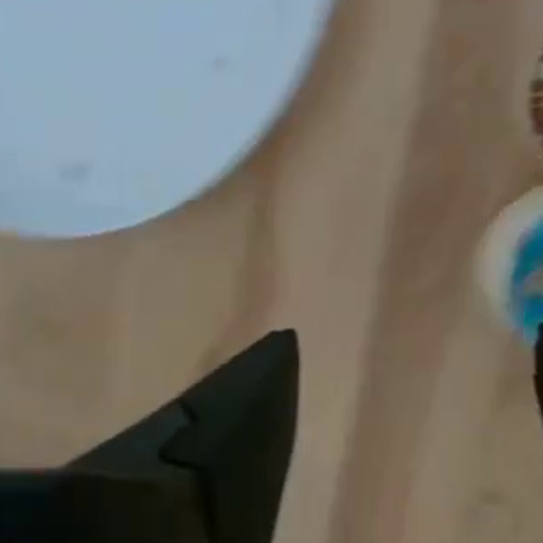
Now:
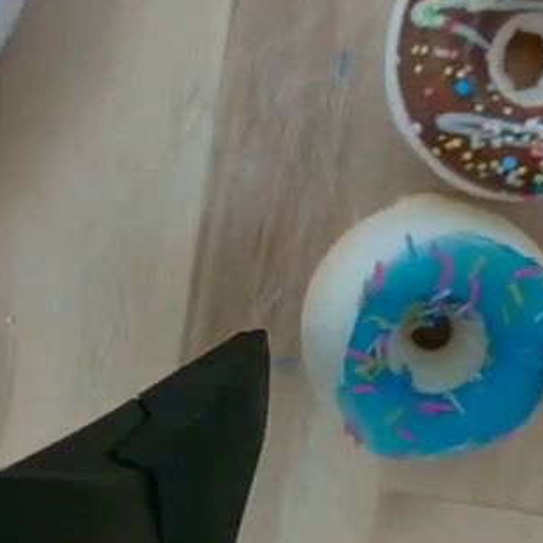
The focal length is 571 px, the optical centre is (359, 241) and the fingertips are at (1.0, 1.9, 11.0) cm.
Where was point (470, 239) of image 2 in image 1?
out of view
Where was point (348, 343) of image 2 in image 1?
[510, 279]
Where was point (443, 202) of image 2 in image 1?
out of view
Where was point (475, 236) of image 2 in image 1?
out of view
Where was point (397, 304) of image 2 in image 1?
[537, 255]
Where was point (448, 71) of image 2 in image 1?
out of view
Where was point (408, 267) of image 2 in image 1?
[541, 234]
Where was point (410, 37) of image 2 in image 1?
[536, 85]
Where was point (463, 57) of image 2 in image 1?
out of view
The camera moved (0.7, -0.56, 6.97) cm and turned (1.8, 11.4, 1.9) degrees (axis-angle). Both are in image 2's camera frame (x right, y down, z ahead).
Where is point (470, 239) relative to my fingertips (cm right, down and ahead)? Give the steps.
Match in image 1: out of view, so can't triangulate
Depth by eye ≈ 9.3 cm
Right of the camera = (x - centre x) · depth / focal length = (470 - 359) · 9.3 / 571 = 1.8 cm
Down from the camera = (y - centre y) · depth / focal length = (239 - 241) · 9.3 / 571 = 0.0 cm
From the fingertips = (right, down, depth) - fingertips = (1.8, 0.0, 9.3) - (1.0, 1.9, 11.0) = (0.8, -1.9, -1.7) cm
Would closing now pinch that exact spot? no
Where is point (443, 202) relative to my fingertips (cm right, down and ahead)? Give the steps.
Match in image 1: out of view, so can't triangulate
Depth by eye ≈ 10.4 cm
Right of the camera = (x - centre x) · depth / focal length = (443 - 359) · 10.4 / 571 = 1.5 cm
Down from the camera = (y - centre y) · depth / focal length = (202 - 241) · 10.4 / 571 = -0.7 cm
From the fingertips = (right, down, depth) - fingertips = (1.5, -0.7, 10.4) - (1.0, 1.9, 11.0) = (0.5, -2.6, -0.6) cm
Would closing now pinch that exact spot? no
